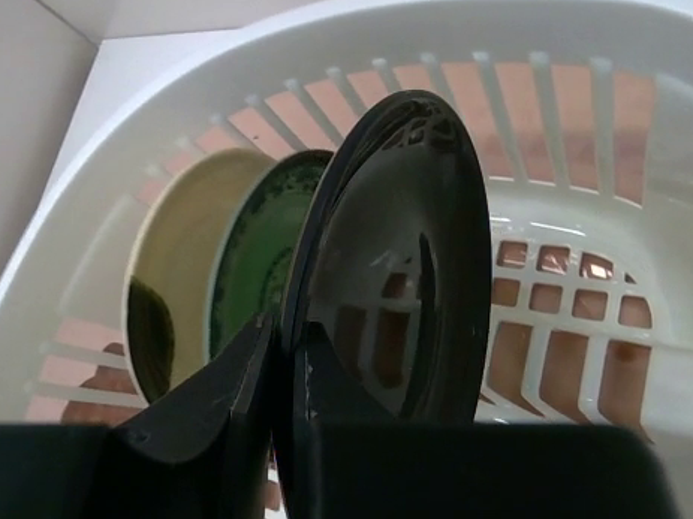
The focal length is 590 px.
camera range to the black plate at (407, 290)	19.4 cm.
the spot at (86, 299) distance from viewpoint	30.7 cm.
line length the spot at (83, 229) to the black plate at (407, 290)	18.5 cm.
